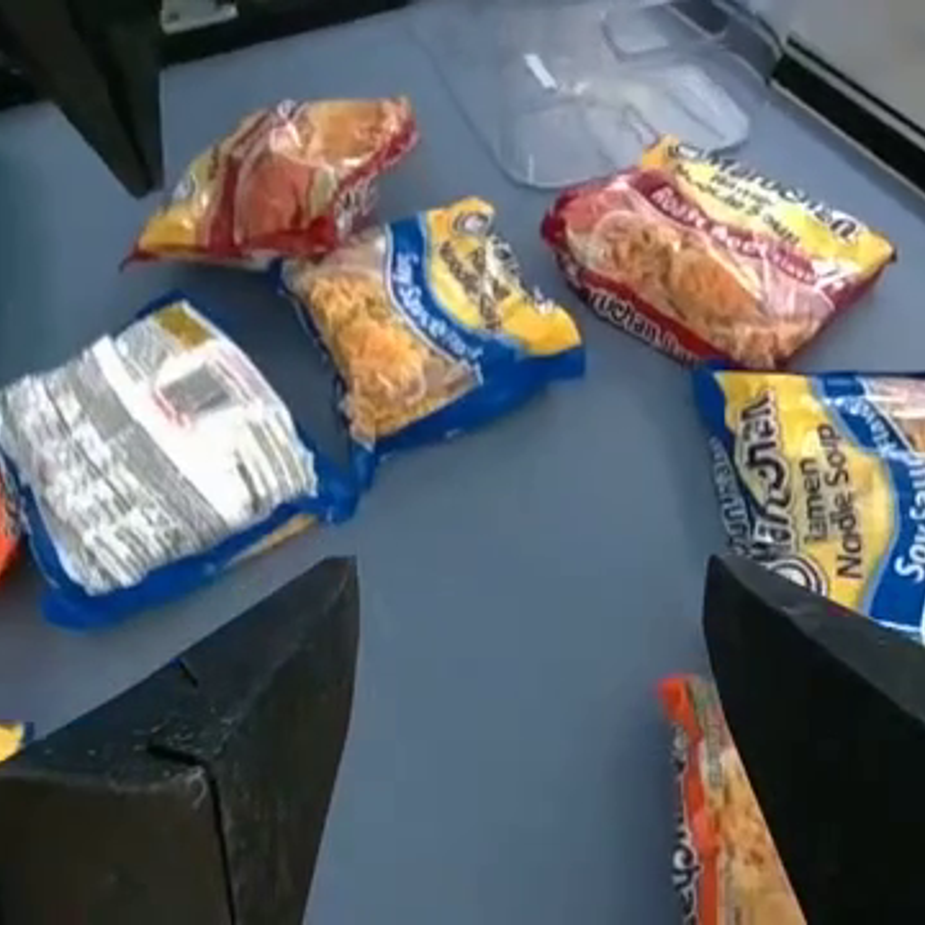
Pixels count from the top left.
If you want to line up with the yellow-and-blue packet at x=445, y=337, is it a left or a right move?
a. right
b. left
b.

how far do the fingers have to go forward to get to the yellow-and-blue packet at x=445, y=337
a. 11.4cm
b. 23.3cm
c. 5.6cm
b.

